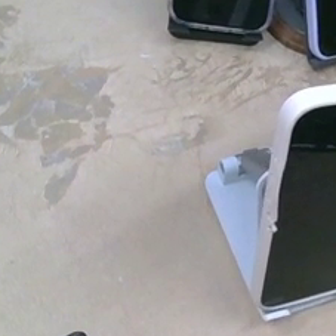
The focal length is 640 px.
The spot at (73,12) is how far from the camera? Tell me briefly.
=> The depth of the spot at (73,12) is 0.520 m.
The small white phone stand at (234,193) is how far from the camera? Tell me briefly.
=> The depth of the small white phone stand at (234,193) is 0.428 m.
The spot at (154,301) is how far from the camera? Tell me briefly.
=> The depth of the spot at (154,301) is 0.388 m.
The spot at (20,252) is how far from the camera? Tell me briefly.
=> The depth of the spot at (20,252) is 0.405 m.
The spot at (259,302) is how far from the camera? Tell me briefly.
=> The depth of the spot at (259,302) is 0.356 m.
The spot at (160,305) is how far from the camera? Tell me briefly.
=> The depth of the spot at (160,305) is 0.387 m.
